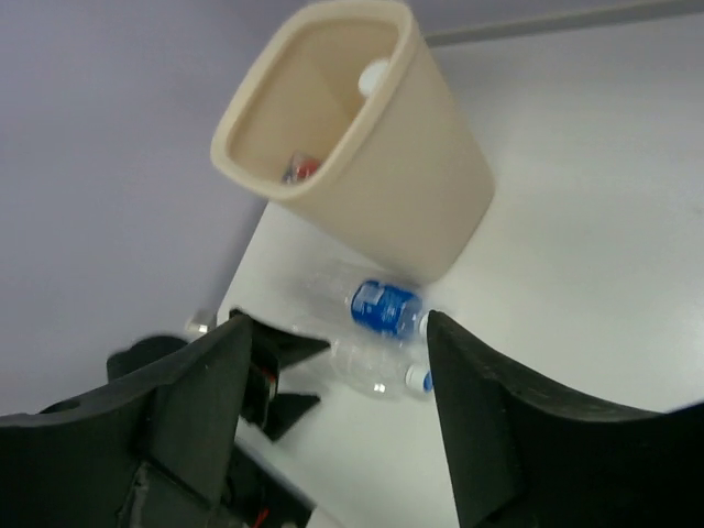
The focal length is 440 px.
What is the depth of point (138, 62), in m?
0.63
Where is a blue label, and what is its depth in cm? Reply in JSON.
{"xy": [377, 307], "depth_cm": 51.9}
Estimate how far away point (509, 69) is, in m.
0.62
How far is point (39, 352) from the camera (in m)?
0.62
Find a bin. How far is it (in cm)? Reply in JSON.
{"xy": [399, 189], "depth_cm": 39.9}
